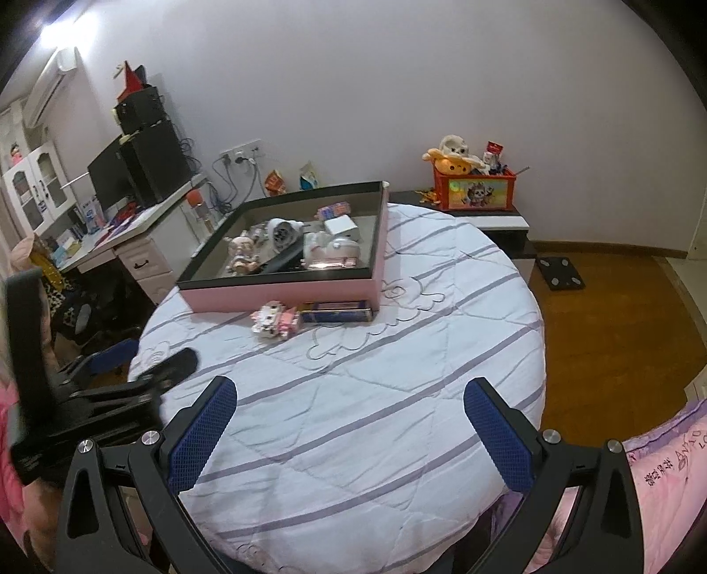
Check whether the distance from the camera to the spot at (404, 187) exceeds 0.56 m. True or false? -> true
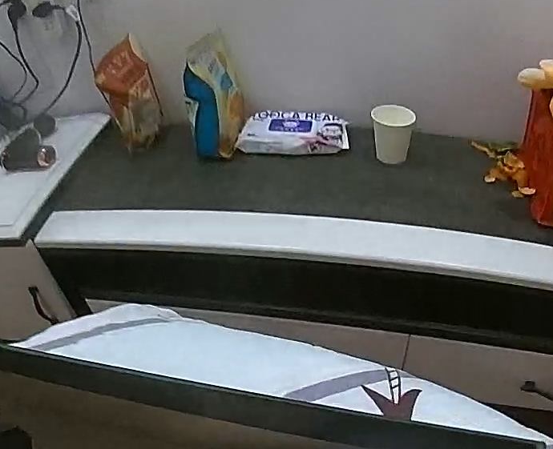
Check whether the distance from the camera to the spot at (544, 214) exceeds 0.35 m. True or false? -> true
